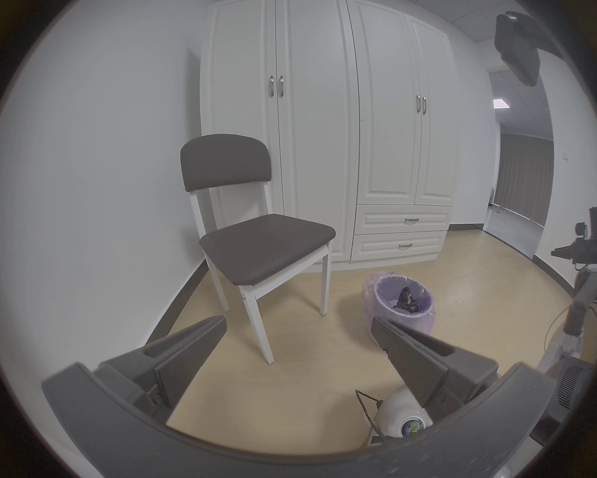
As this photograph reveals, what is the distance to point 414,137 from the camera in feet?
2.24

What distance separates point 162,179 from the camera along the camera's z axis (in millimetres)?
645

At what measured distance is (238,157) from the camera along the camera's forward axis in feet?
1.93

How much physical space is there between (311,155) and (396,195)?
0.54m

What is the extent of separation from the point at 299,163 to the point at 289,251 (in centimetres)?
51.9

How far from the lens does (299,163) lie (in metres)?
0.75

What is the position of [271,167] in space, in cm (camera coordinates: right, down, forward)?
(-13.3, -36.0, 74.6)

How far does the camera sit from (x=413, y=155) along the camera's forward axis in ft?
2.39

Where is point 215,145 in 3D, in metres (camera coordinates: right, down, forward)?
(-0.312, -0.354, 0.509)

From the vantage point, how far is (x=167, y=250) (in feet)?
2.28

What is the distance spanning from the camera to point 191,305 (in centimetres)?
77.0

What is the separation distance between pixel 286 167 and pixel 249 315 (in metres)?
0.66

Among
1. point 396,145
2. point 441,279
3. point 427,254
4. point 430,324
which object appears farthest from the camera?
point 427,254

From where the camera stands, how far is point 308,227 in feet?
1.90

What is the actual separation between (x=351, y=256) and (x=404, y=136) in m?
0.77

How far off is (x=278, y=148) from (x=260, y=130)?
12.8 cm

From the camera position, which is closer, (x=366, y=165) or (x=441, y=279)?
(x=366, y=165)

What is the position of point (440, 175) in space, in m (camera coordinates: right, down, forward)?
(0.904, -0.414, 0.773)

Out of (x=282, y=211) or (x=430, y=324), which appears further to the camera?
(x=282, y=211)

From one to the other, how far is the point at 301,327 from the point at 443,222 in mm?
1178

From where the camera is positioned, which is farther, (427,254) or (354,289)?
(427,254)

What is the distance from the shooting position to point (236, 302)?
809 mm

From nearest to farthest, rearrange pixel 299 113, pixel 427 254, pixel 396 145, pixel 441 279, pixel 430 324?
pixel 430 324 → pixel 299 113 → pixel 396 145 → pixel 441 279 → pixel 427 254
